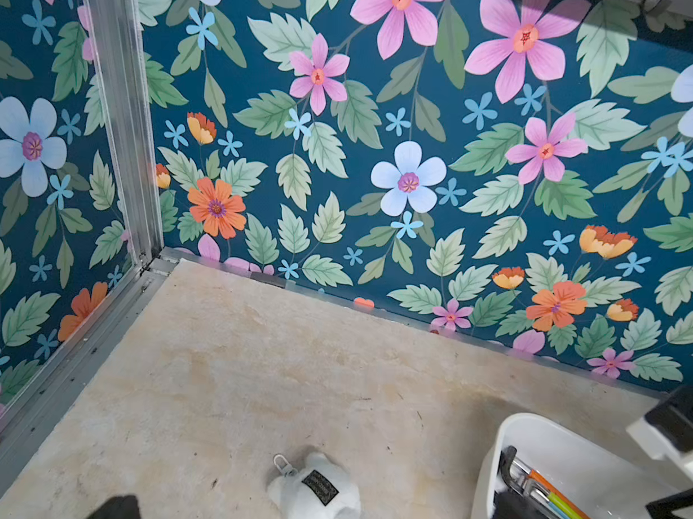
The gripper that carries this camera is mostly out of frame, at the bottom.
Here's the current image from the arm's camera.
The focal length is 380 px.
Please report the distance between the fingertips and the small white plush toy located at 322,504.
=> I'd put it at 9.9 in.
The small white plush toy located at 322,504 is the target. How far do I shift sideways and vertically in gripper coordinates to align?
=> Go 0.1 in to the left and 7.9 in down.
